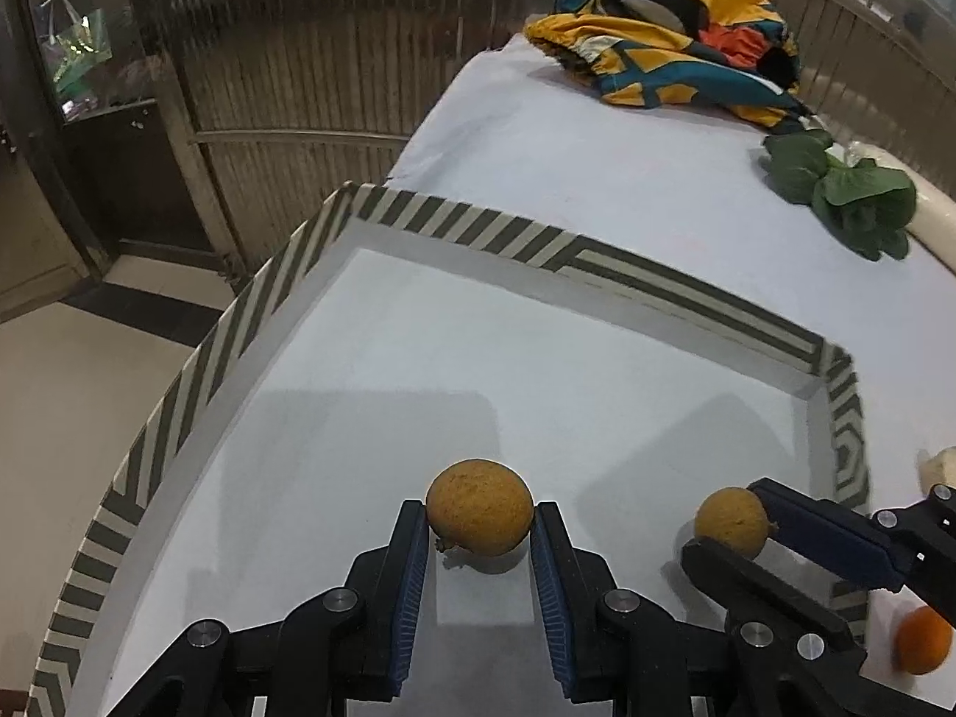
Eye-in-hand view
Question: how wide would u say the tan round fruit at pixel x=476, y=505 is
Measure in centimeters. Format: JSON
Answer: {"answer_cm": 2.8}

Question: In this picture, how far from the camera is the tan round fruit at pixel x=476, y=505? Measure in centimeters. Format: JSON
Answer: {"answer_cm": 11.0}

